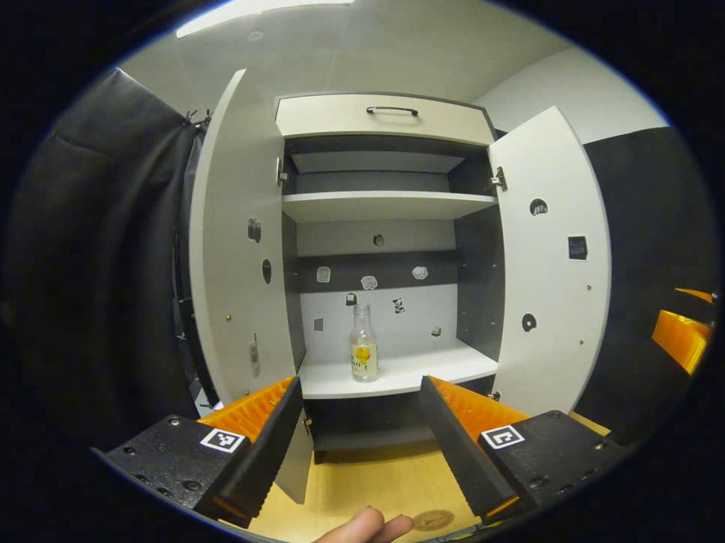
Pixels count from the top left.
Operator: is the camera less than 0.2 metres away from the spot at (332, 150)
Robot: nope
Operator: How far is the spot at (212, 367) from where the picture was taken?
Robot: Approximately 16.5 centimetres.
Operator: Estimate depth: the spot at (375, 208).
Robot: The camera is 53.7 centimetres from the spot at (375, 208).
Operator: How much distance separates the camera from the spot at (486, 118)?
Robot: Its depth is about 42.3 centimetres.
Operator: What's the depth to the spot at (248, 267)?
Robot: Roughly 25.9 centimetres from the viewpoint.
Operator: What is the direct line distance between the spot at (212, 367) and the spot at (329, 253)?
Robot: Approximately 53.3 centimetres.
